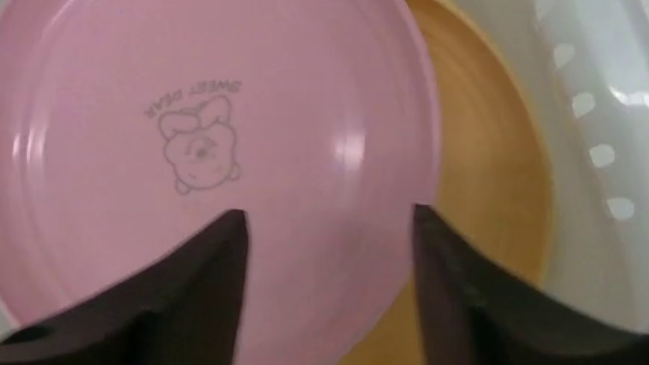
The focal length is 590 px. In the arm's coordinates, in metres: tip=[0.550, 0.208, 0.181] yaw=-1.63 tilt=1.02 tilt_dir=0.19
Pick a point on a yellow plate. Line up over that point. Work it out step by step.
Yellow plate: at (494, 198)
Spot straight below the gripper: (455, 210)
Error right in the picture: about 0.024 m
Error up in the picture: about 0.004 m
Picture right, in the arm's axes = (cos(yaw), sin(yaw)) = (cos(-1.63), sin(-1.63)) = (-0.059, -0.998)
Picture up, in the arm's axes = (-sin(yaw), cos(yaw)) = (0.998, -0.059)
Move = error right * picture right + error up * picture up = 0.024 * (-0.059, -0.998) + 0.004 * (0.998, -0.059) = (0.003, -0.024) m
New position = tip + move = (0.550, 0.208) + (0.003, -0.024) = (0.553, 0.184) m
Distance to move = sqrt(0.003^2 + (-0.024)^2) = 0.024 m
Lined up before the move (within 0.02 m)? 0.024 >= 0.02, so no
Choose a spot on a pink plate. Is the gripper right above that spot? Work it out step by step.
Pink plate: at (205, 53)
Spot straight below the gripper: (455, 210)
Error right in the picture: about -0.079 m
Error up in the picture: about 0.063 m
Picture right, in the arm's axes = (cos(yaw), sin(yaw)) = (cos(-1.63), sin(-1.63)) = (-0.059, -0.998)
Picture up, in the arm's axes = (-sin(yaw), cos(yaw)) = (0.998, -0.059)
Move = error right * picture right + error up * picture up = -0.079 * (-0.059, -0.998) + 0.063 * (0.998, -0.059) = (0.068, 0.075) m
New position = tip + move = (0.550, 0.208) + (0.068, 0.075) = (0.618, 0.283) m
Distance to move = sqrt(0.068^2 + 0.075^2) = 0.101 m
Lined up (within 0.02 m)? 0.101 >= 0.02, so no
